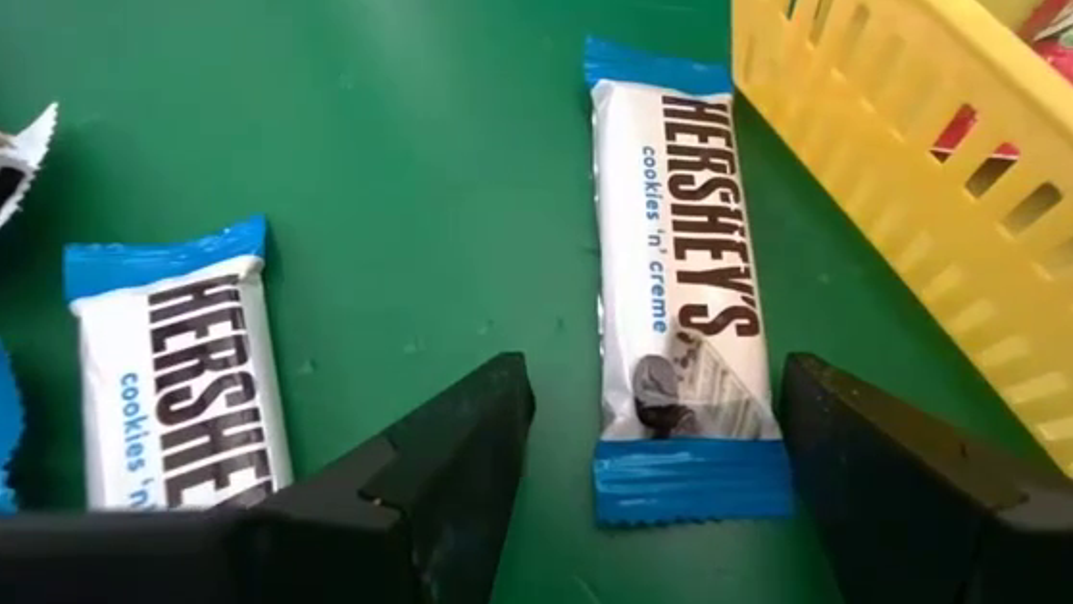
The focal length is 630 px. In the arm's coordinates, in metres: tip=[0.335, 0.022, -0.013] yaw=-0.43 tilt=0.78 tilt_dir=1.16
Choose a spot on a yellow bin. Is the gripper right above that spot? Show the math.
Yellow bin: pixel (908, 149)
Going straight down, the gripper lands at: (658, 386)
Error right in the picture ≈ 0.041 m
Error up in the picture ≈ 0.033 m
Picture right, in the arm's axes = (cos(yaw), sin(yaw)) = (cos(-0.43), sin(-0.43)) = (0.909, -0.417)
Picture up, in the arm's axes = (-sin(yaw), cos(yaw)) = (0.417, 0.909)
Move = error right × picture right + error up × picture up = 0.041 × (0.909, -0.417) + 0.033 × (0.417, 0.909) = (0.051, 0.013) m
Goal = tip + move = (0.335, 0.022) + (0.051, 0.013) = (0.386, 0.035) m
Distance to move = √(0.051² + 0.013²) = 0.053 m
Lined up (within 0.02 m)? 0.053 ≥ 0.02, so no
